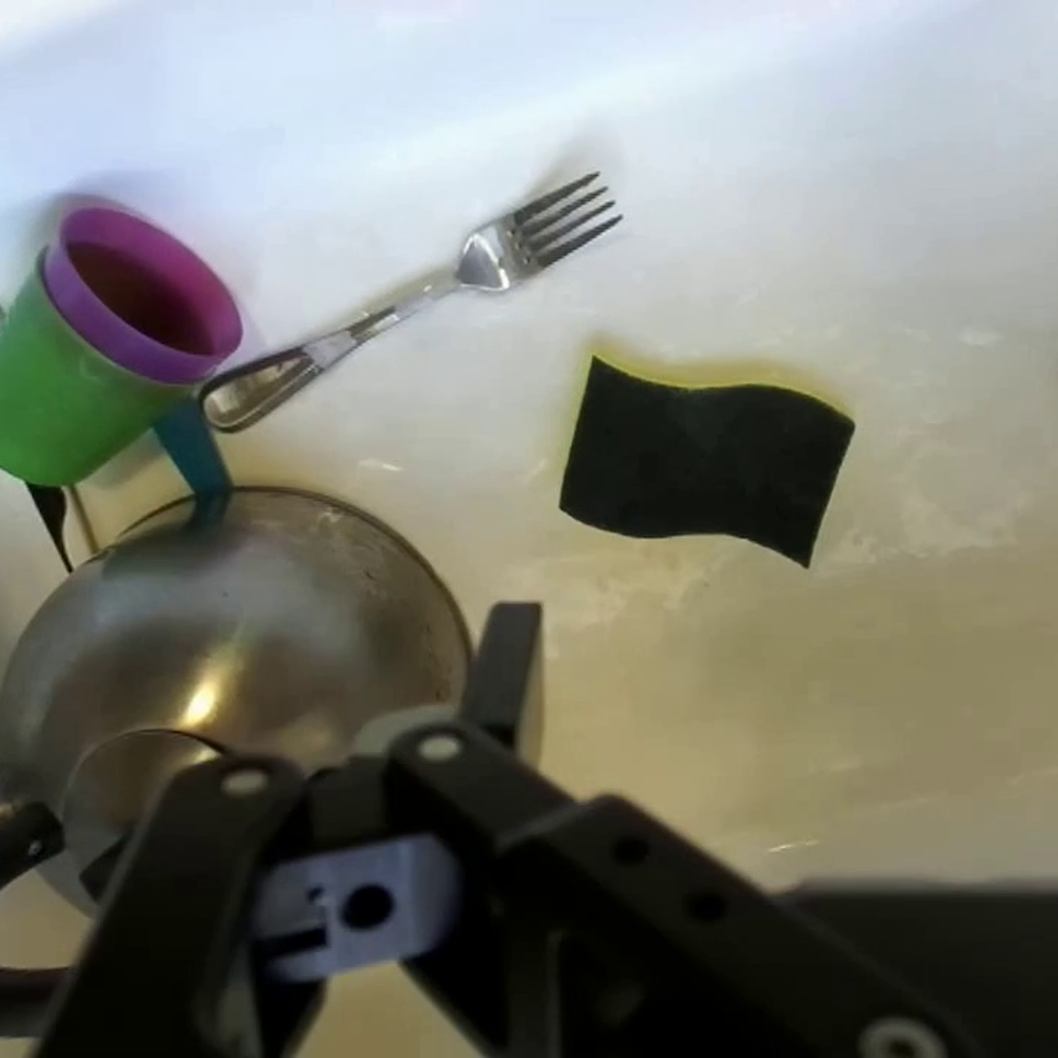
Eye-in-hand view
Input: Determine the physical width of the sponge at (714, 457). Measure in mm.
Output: 67
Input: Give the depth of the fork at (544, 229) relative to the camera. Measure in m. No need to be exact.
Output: 0.45
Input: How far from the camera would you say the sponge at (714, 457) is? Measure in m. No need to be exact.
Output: 0.47
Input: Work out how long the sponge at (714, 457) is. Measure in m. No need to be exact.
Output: 0.11
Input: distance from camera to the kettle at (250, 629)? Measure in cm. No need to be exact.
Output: 41
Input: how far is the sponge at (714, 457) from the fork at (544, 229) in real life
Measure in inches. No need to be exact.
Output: 5
